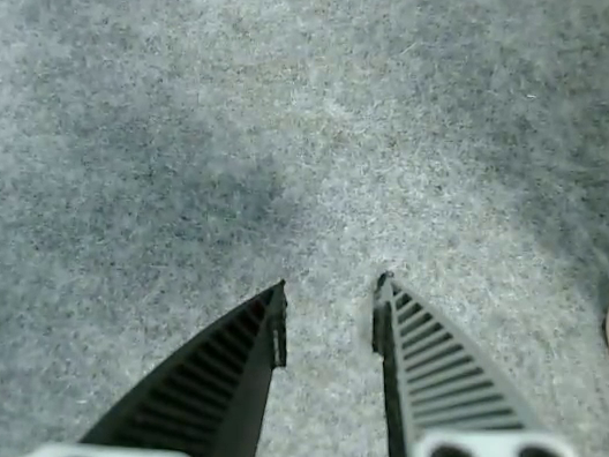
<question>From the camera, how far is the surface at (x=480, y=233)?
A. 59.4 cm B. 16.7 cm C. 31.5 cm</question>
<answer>B</answer>
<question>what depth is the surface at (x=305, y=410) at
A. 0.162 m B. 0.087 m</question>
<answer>A</answer>
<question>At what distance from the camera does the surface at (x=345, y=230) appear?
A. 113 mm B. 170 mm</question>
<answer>B</answer>
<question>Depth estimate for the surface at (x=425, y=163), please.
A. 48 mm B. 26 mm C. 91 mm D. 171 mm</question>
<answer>D</answer>
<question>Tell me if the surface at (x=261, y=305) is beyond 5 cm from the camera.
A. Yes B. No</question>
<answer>A</answer>
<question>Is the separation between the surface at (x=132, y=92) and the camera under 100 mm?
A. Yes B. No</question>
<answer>B</answer>
